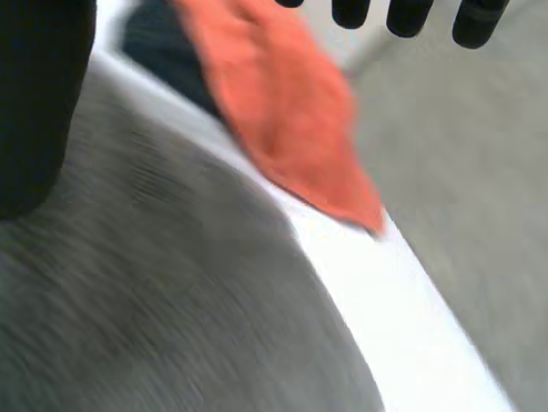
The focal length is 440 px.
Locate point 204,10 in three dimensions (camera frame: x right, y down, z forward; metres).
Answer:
(-0.073, -0.205, 0.445)

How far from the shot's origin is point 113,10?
1.395 feet

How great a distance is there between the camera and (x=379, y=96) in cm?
85.5

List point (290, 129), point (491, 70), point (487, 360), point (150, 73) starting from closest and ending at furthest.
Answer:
point (150, 73) < point (290, 129) < point (487, 360) < point (491, 70)

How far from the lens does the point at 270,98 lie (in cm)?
45.3

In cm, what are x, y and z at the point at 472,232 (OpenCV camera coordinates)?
(30.2, 4.0, 67.0)

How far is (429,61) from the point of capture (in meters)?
0.801

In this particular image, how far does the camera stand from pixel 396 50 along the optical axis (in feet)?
2.809

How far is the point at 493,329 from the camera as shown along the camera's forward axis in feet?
2.025

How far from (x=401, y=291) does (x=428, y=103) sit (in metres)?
0.398

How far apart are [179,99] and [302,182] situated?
0.153 m

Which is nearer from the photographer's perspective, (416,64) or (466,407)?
(466,407)

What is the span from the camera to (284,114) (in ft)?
1.489

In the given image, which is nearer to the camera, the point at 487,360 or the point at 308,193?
the point at 308,193

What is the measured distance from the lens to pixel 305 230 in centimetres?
42.6

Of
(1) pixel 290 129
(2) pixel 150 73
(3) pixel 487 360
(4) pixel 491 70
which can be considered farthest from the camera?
(4) pixel 491 70

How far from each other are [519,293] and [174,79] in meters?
0.533

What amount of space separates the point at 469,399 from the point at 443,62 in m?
0.567

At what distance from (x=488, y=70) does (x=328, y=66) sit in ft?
1.168

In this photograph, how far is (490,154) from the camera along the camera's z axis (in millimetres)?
682

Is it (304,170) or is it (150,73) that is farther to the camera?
(304,170)

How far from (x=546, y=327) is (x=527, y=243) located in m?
0.112

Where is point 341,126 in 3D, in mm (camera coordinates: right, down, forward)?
(79, -94, 510)
